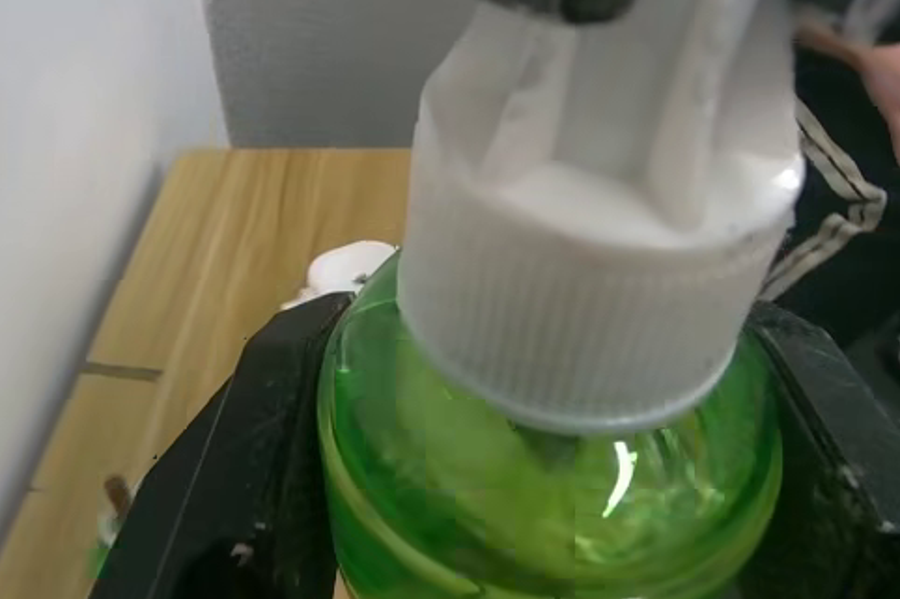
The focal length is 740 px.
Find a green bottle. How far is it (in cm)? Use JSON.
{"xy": [549, 493], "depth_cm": 5.8}
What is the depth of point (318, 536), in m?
0.065
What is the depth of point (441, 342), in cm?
5.9
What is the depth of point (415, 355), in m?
0.063
